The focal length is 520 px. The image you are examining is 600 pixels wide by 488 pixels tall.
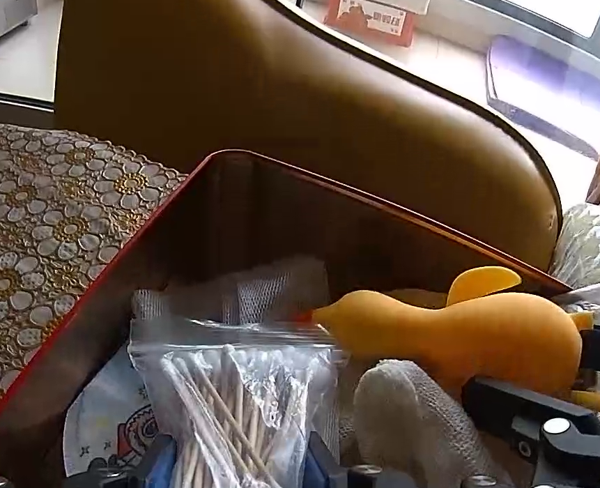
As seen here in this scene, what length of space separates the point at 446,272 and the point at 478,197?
1.013ft

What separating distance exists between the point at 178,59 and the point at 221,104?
0.07 metres

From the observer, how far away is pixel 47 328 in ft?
0.68

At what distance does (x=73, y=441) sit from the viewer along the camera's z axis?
16.1cm

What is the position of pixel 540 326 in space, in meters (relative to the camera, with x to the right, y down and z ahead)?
(0.079, 0.024, 0.155)

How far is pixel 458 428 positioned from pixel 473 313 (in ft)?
0.15

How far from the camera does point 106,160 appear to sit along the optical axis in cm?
29.4

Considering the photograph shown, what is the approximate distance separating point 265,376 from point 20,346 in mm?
122

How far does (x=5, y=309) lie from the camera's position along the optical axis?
8.25 inches

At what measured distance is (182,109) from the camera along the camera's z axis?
52.8 cm

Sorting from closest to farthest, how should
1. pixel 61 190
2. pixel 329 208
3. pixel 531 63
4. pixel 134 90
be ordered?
pixel 329 208
pixel 61 190
pixel 134 90
pixel 531 63

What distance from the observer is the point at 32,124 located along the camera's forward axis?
3.130 ft

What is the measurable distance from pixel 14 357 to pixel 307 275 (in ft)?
0.43

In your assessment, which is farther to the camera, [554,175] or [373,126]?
[554,175]

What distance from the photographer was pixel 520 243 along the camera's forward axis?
49.9 cm

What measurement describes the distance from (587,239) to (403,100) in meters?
0.22

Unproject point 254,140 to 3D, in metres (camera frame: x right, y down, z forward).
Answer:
(-0.045, -0.105, 0.519)

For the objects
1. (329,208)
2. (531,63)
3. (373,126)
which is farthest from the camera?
(531,63)

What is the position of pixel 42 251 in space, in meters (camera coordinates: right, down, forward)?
(-0.127, 0.001, 0.237)

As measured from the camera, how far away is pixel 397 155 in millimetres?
493

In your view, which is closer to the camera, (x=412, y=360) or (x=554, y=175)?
(x=412, y=360)

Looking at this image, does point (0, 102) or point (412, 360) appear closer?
point (412, 360)

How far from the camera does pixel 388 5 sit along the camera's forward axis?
1753 mm
